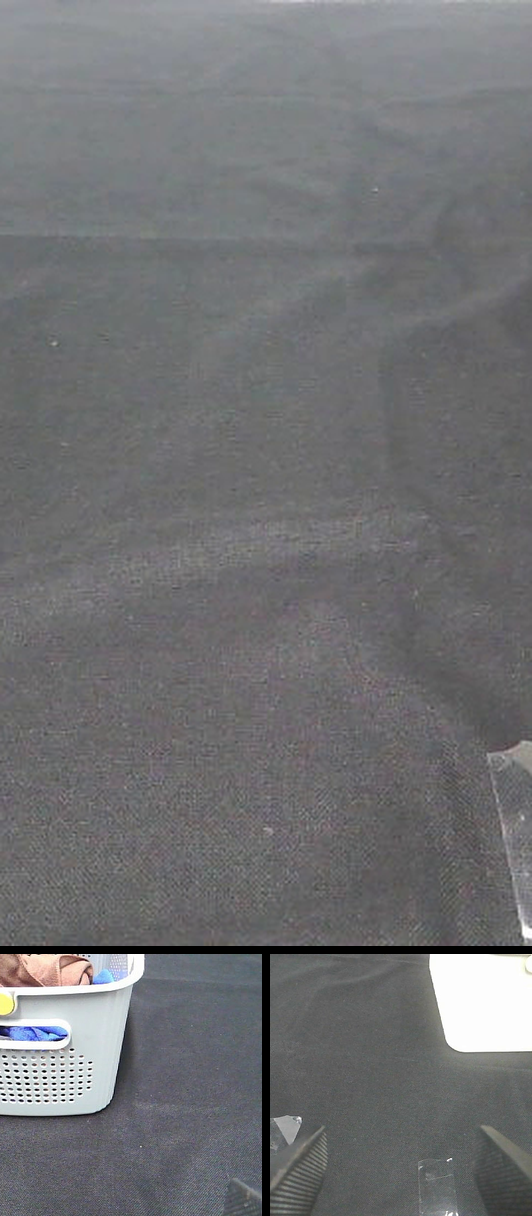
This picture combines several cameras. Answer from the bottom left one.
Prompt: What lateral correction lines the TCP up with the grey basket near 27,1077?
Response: Left by 60 mm

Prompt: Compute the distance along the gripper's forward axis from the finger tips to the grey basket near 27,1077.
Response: About 298 mm

